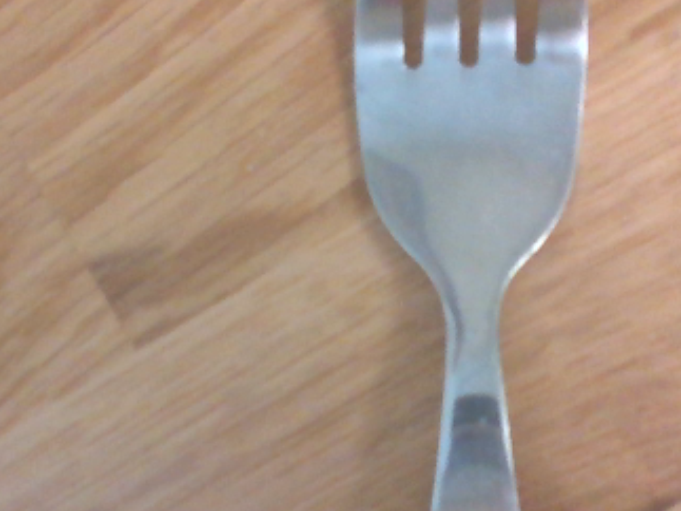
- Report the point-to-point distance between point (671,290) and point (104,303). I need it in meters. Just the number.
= 0.068
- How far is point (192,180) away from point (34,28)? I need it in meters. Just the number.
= 0.027
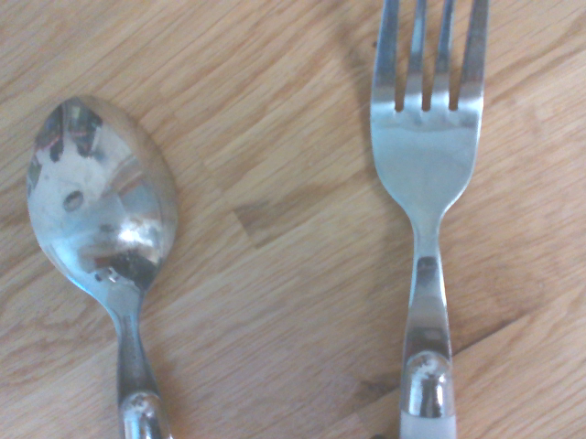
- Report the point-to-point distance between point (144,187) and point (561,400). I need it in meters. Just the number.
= 0.116
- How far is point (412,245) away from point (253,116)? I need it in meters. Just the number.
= 0.053
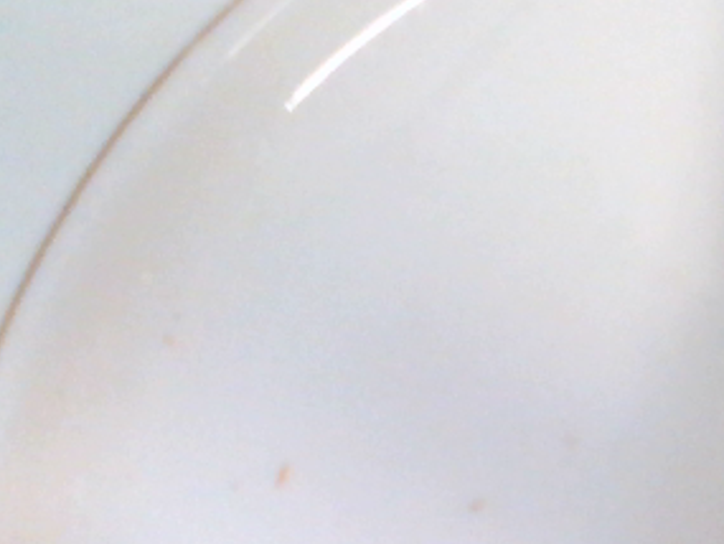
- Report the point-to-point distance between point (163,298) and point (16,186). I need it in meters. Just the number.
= 0.016
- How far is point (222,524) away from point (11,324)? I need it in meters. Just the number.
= 0.026
